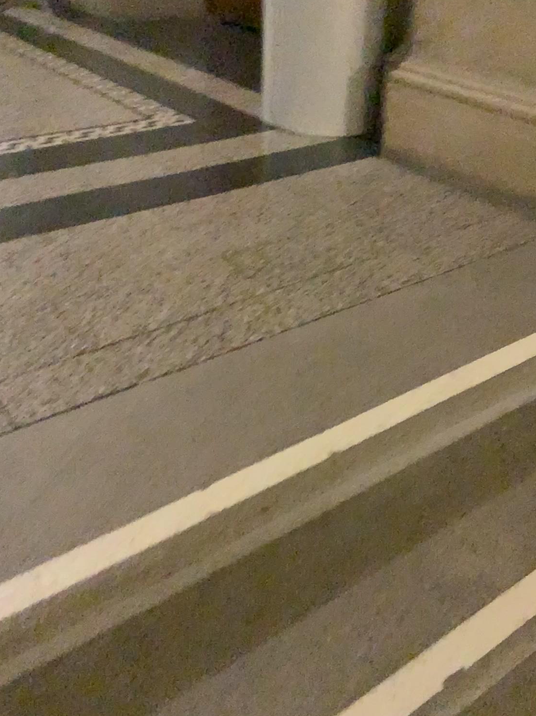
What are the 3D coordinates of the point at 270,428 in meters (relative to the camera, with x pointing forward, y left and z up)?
(1.24, 0.00, -0.11)

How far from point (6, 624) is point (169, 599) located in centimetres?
29

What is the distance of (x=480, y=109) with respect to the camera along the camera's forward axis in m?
2.03

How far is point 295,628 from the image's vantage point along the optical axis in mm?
1116

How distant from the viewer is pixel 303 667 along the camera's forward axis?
41.8 inches

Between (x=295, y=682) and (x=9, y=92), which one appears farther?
(x=9, y=92)

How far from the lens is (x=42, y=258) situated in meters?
1.75

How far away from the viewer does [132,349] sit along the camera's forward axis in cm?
144

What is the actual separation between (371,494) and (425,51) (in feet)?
4.59

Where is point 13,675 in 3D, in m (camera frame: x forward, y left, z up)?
(1.00, 0.32, -0.40)

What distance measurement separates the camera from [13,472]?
1155 mm

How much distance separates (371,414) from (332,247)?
0.67 meters

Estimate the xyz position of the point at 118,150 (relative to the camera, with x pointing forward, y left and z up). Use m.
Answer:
(2.43, 0.47, 0.66)

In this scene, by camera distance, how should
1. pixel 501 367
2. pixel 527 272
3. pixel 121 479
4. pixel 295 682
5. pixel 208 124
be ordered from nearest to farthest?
pixel 295 682
pixel 121 479
pixel 501 367
pixel 527 272
pixel 208 124

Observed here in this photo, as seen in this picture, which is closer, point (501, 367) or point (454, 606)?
point (454, 606)

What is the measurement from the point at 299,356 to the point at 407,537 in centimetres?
38

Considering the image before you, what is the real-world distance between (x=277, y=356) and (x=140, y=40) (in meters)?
2.99

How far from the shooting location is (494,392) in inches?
55.9

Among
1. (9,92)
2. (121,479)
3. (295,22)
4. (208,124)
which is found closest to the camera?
(121,479)

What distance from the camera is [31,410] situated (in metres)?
1.28

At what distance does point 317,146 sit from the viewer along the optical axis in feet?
8.26

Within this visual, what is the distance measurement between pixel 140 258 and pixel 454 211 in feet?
2.80

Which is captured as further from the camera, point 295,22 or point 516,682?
point 295,22
